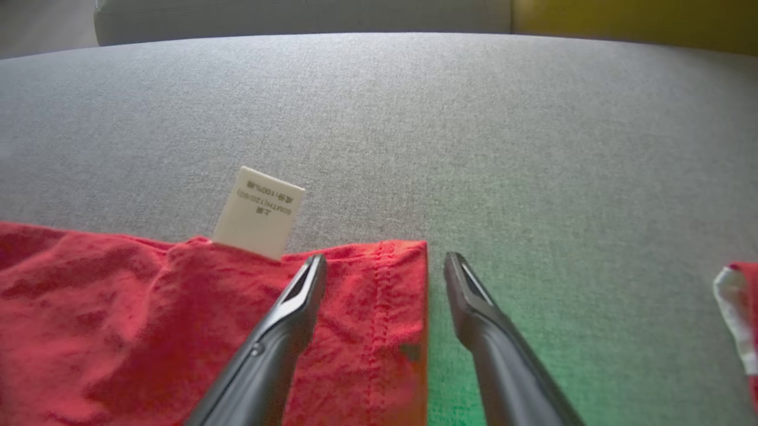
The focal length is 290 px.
How wide is the white care label seen at x=259, y=212, for grasping purposes? Use mm.
29 mm
Need depth of the white care label seen at x=259, y=212 from the camera. Use mm.
121 mm
